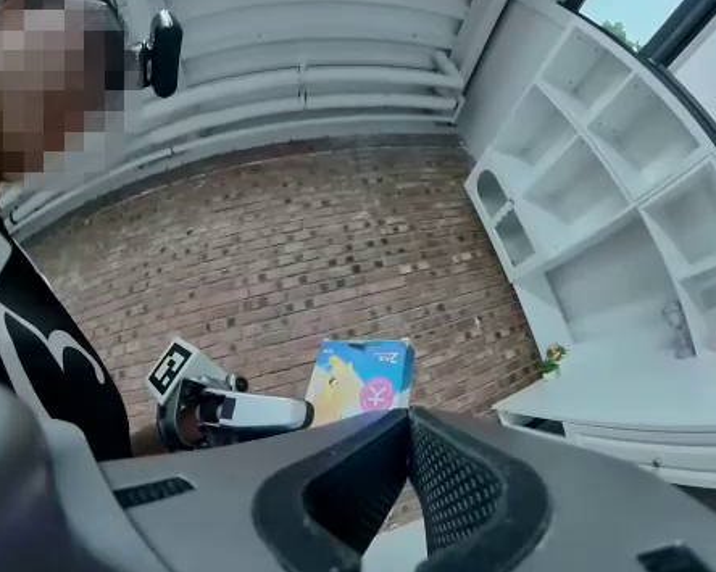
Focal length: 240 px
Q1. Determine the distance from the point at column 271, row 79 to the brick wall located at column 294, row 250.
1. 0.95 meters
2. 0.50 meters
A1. 1.

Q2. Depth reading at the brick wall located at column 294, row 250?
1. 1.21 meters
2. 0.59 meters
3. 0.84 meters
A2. 1.

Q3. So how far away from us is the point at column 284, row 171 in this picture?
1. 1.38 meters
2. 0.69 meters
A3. 1.

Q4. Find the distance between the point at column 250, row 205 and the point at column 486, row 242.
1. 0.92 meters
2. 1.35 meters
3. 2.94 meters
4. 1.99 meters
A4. 2.

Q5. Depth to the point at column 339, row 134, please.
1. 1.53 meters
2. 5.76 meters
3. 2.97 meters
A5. 1.

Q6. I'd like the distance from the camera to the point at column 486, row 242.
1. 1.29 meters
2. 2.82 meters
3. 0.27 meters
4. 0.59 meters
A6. 1.

